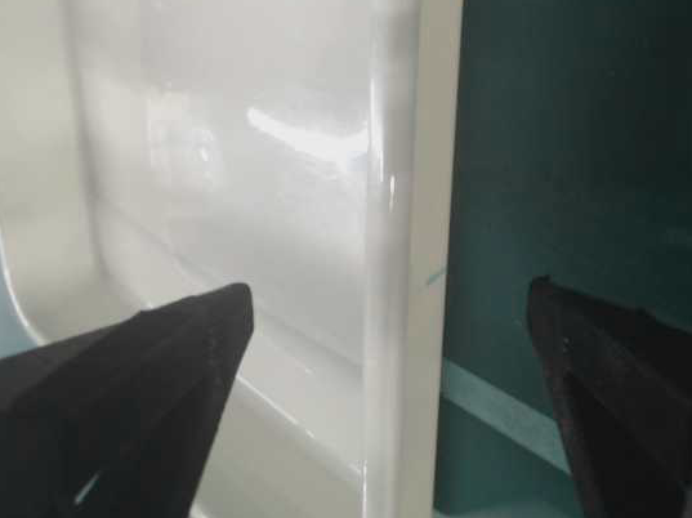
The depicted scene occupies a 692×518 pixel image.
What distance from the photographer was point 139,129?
32.1cm

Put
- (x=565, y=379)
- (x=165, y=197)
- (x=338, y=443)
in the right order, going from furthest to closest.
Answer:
1. (x=165, y=197)
2. (x=338, y=443)
3. (x=565, y=379)

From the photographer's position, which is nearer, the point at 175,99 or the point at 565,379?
the point at 565,379

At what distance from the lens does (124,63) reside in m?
0.317

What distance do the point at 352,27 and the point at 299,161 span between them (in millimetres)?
46

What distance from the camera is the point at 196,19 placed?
26.7 cm

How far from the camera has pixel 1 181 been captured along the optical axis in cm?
36.7

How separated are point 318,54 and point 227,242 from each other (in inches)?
3.46

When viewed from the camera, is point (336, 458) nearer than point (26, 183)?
Yes

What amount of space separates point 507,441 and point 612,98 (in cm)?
8.8

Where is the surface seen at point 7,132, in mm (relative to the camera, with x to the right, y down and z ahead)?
(-144, -54, 360)

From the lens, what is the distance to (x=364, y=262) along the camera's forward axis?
0.744ft

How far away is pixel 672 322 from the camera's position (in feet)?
0.510

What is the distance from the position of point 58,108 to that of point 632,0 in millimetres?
278

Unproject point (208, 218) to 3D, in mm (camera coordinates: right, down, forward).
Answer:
(-48, -14, 294)

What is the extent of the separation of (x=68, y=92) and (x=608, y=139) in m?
0.269

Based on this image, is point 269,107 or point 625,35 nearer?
point 625,35

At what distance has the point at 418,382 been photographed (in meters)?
0.208

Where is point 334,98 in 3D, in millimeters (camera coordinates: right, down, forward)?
(-3, -42, 220)

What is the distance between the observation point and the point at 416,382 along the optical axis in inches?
8.17

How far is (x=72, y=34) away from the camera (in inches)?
13.79

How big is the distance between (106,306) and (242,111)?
0.152m

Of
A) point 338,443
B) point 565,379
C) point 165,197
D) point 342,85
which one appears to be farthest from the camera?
point 165,197
